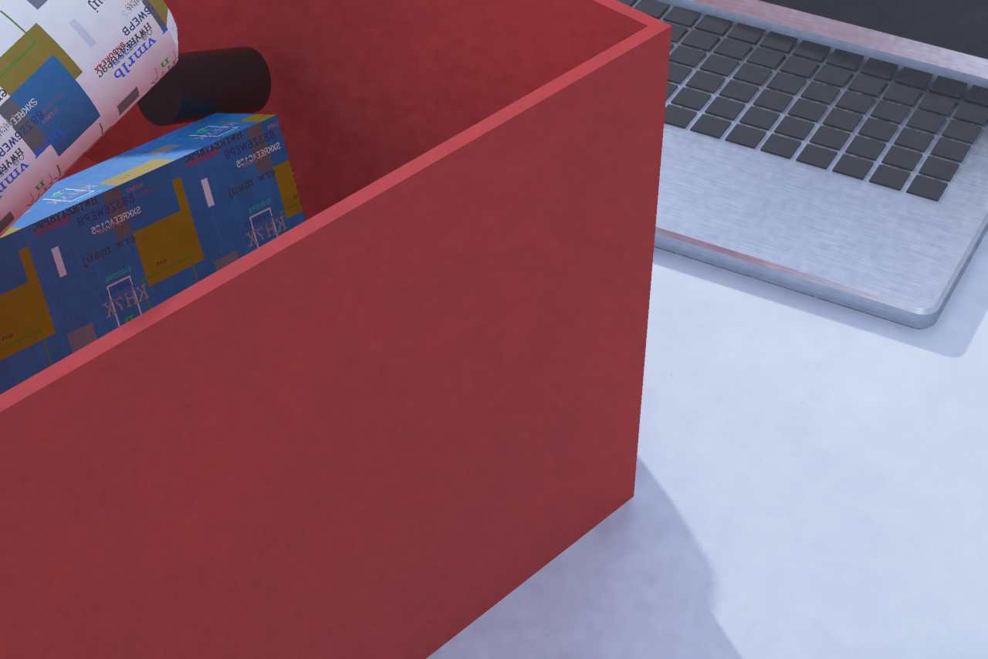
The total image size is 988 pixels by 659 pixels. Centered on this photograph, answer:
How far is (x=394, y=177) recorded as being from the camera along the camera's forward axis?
582 mm

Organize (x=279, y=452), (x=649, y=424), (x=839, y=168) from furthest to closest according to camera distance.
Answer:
(x=839, y=168) → (x=649, y=424) → (x=279, y=452)

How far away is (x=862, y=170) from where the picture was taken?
95.5 cm

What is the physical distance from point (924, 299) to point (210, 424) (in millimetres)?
420

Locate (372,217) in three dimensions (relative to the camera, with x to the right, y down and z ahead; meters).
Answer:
(-0.036, -0.033, 0.577)

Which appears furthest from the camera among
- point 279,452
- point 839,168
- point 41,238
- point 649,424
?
point 839,168

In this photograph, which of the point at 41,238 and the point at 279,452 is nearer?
the point at 279,452

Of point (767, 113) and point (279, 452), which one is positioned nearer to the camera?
point (279, 452)

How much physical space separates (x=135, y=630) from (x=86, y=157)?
440 mm

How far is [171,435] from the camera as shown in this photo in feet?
1.81

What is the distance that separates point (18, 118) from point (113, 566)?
0.465ft

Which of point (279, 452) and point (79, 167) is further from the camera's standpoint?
point (79, 167)

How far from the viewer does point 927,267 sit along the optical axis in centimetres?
89.5

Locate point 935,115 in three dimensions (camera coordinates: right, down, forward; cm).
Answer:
(22.7, -11.0, 99.4)

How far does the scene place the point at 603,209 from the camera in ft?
2.21

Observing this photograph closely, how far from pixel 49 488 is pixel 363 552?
0.514ft

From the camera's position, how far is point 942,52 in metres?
1.03

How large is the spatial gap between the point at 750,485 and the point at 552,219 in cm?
19.7

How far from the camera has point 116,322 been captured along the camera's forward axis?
70.3 cm

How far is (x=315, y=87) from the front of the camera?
2.643 ft

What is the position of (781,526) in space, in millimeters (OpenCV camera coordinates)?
(116, 79, 779)

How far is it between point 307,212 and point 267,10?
0.314 feet

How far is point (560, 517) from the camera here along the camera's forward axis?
75.3 cm
